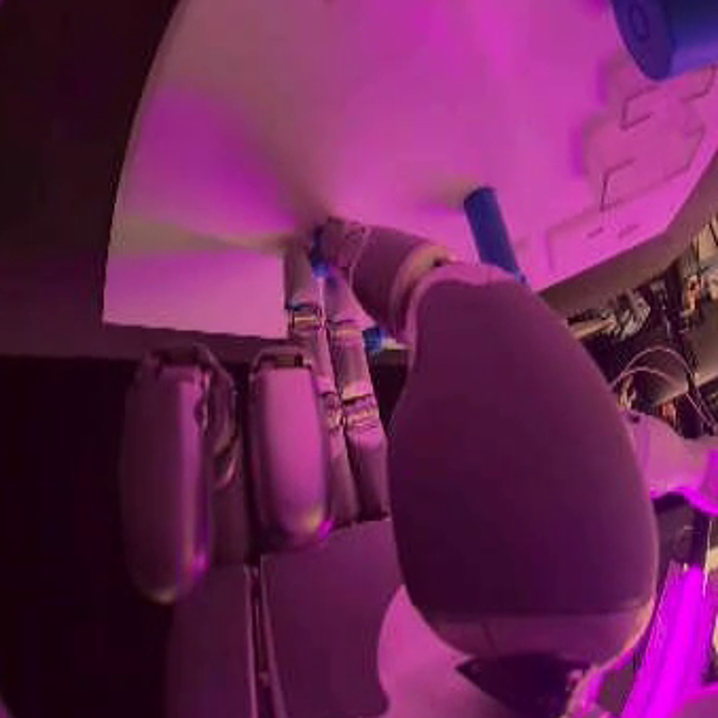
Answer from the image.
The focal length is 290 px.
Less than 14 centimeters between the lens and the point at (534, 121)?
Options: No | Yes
Yes
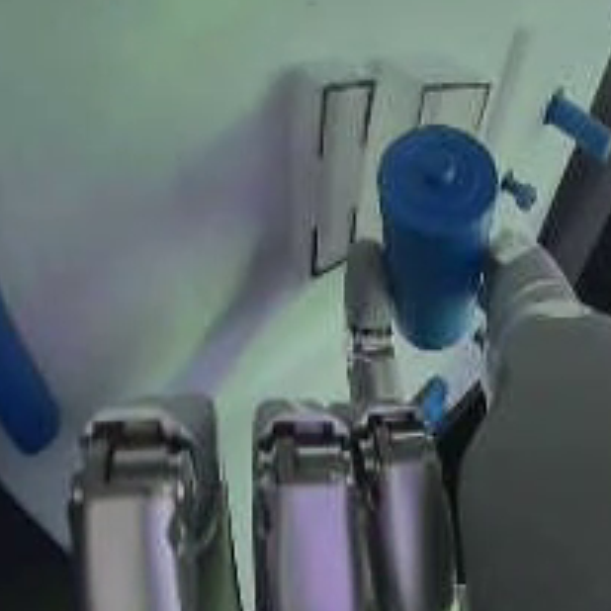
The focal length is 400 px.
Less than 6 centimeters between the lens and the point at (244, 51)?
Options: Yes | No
No
